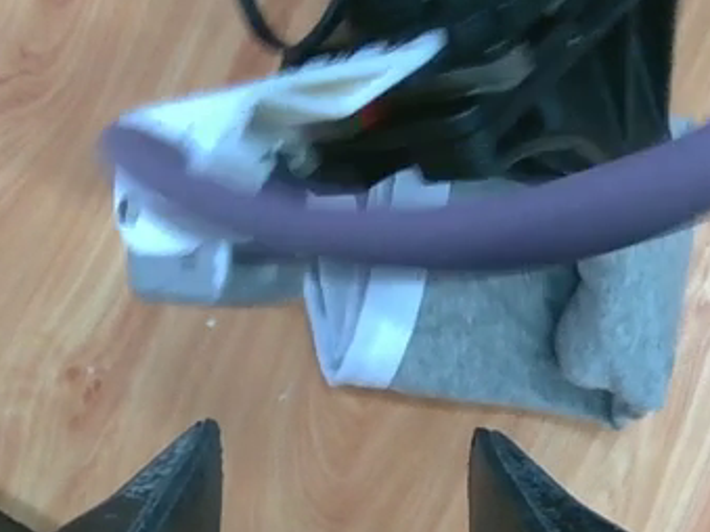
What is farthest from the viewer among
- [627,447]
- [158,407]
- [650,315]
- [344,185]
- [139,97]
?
[139,97]

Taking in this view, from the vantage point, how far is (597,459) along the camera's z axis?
310 millimetres

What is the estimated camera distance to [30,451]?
34.4 centimetres

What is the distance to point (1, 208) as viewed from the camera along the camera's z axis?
1.211ft

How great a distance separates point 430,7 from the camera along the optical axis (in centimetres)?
21.8

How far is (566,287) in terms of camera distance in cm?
31.3

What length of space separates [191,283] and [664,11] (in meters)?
0.158

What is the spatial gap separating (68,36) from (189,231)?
0.227 m

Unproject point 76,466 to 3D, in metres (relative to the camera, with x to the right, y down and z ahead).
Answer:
(-0.106, 0.077, 0.340)

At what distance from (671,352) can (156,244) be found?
179 mm

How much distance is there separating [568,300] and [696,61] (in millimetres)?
103

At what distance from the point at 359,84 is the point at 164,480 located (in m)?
0.118

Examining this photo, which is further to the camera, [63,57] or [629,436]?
[63,57]

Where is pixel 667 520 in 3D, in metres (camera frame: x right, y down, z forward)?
(0.106, 0.087, 0.302)

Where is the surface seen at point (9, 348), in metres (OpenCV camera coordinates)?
(-0.136, 0.033, 0.355)

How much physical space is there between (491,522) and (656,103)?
0.200m

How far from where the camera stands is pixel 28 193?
0.368 meters

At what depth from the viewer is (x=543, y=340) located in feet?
1.014

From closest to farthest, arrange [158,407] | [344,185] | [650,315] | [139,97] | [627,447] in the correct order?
[344,185]
[650,315]
[627,447]
[158,407]
[139,97]

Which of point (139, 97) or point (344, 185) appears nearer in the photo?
point (344, 185)

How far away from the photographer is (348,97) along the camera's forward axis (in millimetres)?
203

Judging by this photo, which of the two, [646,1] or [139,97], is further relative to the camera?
[139,97]

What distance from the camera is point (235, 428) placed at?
334mm
